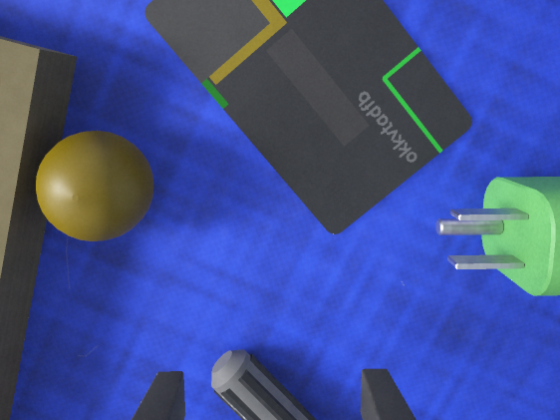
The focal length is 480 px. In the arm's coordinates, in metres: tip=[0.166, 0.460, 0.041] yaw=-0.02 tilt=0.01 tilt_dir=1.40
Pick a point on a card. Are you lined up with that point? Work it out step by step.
Card: pixel (310, 70)
Going straight down, the gripper lands at: (272, 303)
Gap right in the image ≈ 0.012 m
Gap up in the image ≈ 0.071 m
Image right, in the arm's axes = (cos(yaw), sin(yaw)) = (cos(-0.02), sin(-0.02)) = (1.000, -0.020)
Image up, in the arm's axes = (-sin(yaw), cos(yaw)) = (0.020, 1.000)
Move = gap right × image right + gap up × image up = 0.012 × (1.000, -0.020) + 0.071 × (0.020, 1.000) = (0.013, 0.071) m
Goal = tip + move = (0.166, 0.460) + (0.013, 0.071) = (0.179, 0.531) m
Distance to move = √(0.013² + 0.071²) = 0.072 m
Lined up (within 0.02 m)? 0.072 ≥ 0.02, so no
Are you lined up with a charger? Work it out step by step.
Charger: pixel (539, 235)
Going straight down, the gripper lands at: (272, 303)
Gap right in the image ≈ 0.064 m
Gap up in the image ≈ 0.031 m
Image right, in the arm's axes = (cos(yaw), sin(yaw)) = (cos(-0.02), sin(-0.02)) = (1.000, -0.020)
Image up, in the arm's axes = (-sin(yaw), cos(yaw)) = (0.020, 1.000)
Move = gap right × image right + gap up × image up = 0.064 × (1.000, -0.020) + 0.031 × (0.020, 1.000) = (0.065, 0.030) m
Goal = tip + move = (0.166, 0.460) + (0.065, 0.030) = (0.231, 0.490) m
Distance to move = √(0.065² + 0.030²) = 0.072 m
Lined up (within 0.02 m)? 0.072 ≥ 0.02, so no
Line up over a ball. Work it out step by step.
Ball: pixel (95, 186)
Going straight down, the gripper lands at: (272, 303)
Gap right in the image ≈ -0.042 m
Gap up in the image ≈ 0.043 m
Image right, in the arm's axes = (cos(yaw), sin(yaw)) = (cos(-0.02), sin(-0.02)) = (1.000, -0.020)
Image up, in the arm's axes = (-sin(yaw), cos(yaw)) = (0.020, 1.000)
Move = gap right × image right + gap up × image up = -0.042 × (1.000, -0.020) + 0.043 × (0.020, 1.000) = (-0.041, 0.044) m
Goal = tip + move = (0.166, 0.460) + (-0.041, 0.044) = (0.125, 0.504) m
Distance to move = √((-0.041)² + 0.044²) = 0.060 m
Lined up before moving (within 0.02 m)? 0.060 ≥ 0.02, so no
